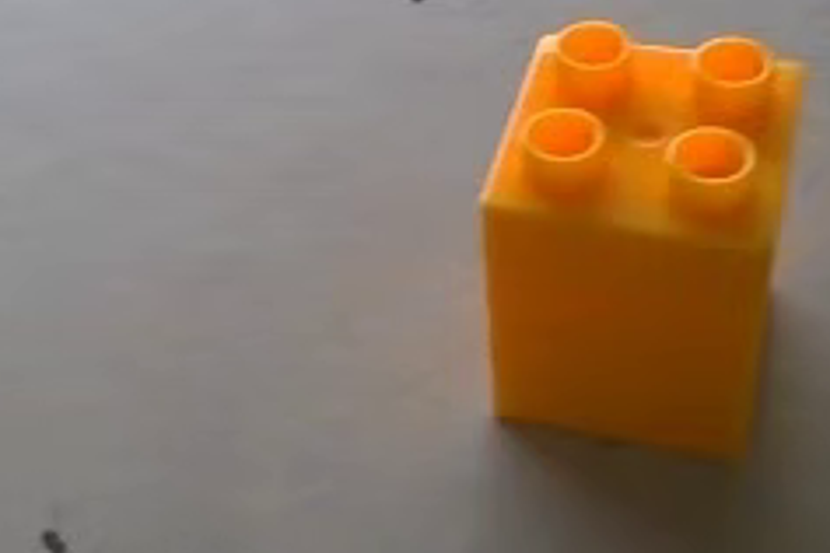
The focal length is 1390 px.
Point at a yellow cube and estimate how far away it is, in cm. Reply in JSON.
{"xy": [639, 239], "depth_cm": 13.6}
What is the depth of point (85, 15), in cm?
22.9
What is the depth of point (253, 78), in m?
0.210
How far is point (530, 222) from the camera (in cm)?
13.9
